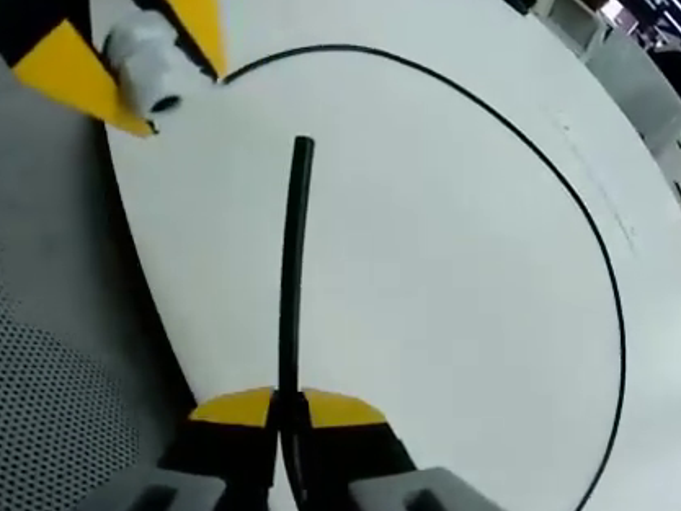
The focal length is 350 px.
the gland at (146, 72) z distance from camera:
7 cm
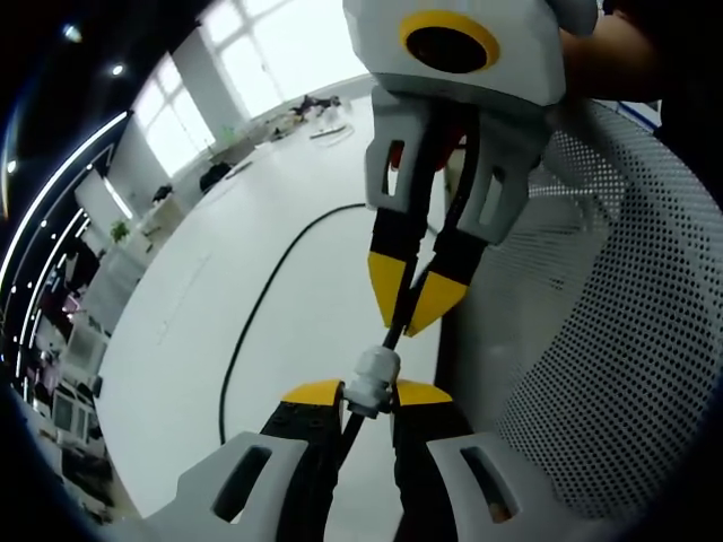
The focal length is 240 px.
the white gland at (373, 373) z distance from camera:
10 cm
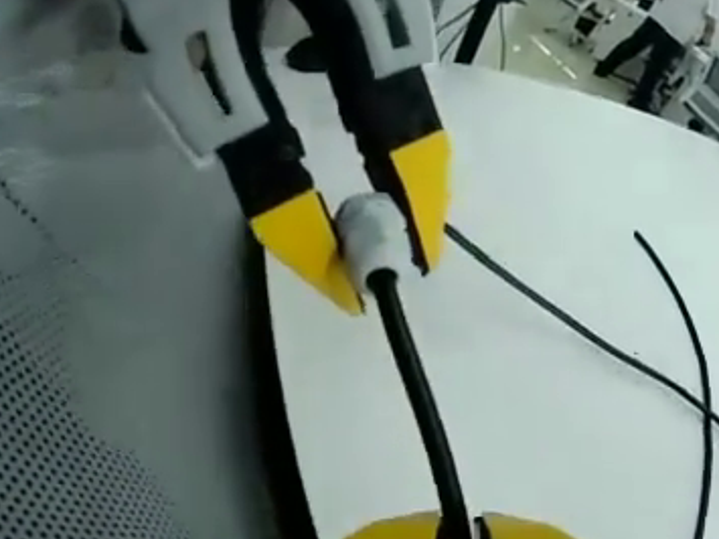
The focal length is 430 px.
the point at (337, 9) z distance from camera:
10 cm
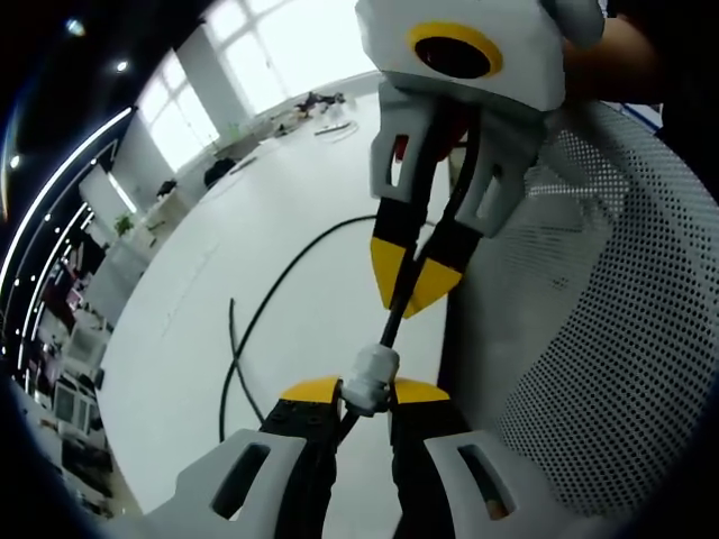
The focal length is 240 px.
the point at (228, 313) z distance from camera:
36 cm
